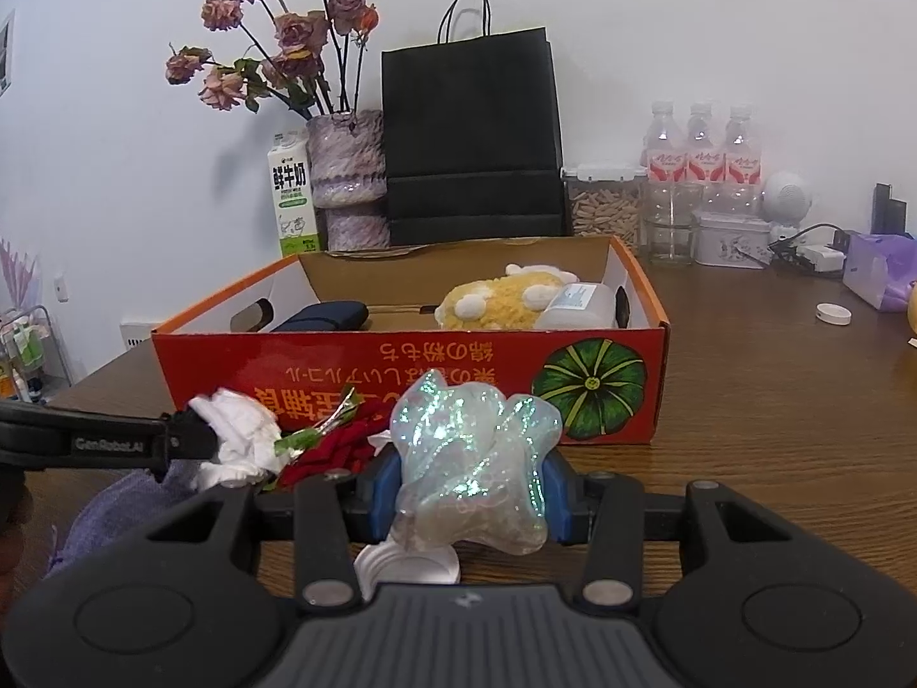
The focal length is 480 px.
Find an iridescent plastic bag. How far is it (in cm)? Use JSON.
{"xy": [470, 445], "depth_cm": 12.9}
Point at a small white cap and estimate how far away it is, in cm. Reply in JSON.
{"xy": [829, 313], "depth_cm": 38.0}
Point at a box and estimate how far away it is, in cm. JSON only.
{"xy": [605, 376], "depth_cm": 23.6}
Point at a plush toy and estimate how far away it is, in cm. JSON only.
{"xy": [509, 302], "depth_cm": 35.2}
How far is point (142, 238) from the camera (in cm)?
100.7
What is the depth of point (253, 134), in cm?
82.4
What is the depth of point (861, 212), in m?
0.590
